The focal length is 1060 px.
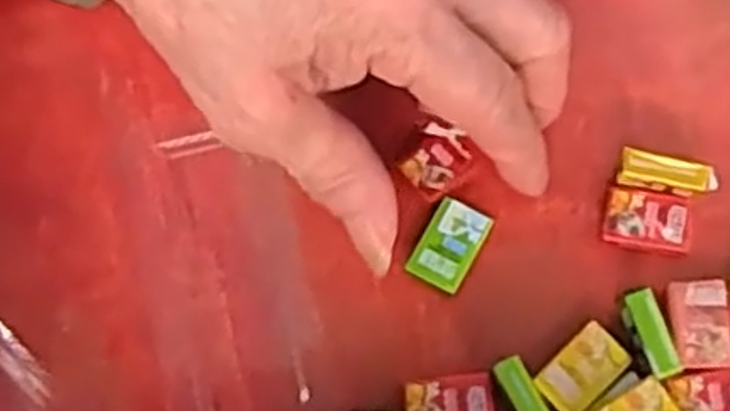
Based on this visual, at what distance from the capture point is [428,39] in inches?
10.25

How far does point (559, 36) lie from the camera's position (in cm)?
28.2

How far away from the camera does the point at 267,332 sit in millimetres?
316

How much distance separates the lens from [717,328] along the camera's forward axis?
29.7 centimetres

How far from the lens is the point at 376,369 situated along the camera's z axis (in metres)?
0.309

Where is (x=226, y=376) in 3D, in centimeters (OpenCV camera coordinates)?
(-4.0, 4.9, 31.3)

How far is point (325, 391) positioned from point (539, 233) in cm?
7.8

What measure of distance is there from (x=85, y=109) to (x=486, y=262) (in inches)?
5.21

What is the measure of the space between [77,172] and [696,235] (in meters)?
0.188

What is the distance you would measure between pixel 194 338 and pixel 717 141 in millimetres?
168

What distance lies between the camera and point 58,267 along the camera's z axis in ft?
1.069

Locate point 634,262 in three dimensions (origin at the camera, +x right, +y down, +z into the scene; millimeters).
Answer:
(79, 17, 308)

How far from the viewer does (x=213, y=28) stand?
265 mm

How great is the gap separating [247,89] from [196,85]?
14 millimetres

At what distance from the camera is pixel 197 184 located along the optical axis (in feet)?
1.083

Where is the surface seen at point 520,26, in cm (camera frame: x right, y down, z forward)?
(4.1, -4.8, 28.0)

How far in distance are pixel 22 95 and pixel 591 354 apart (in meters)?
0.191

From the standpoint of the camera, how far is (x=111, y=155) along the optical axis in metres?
0.332
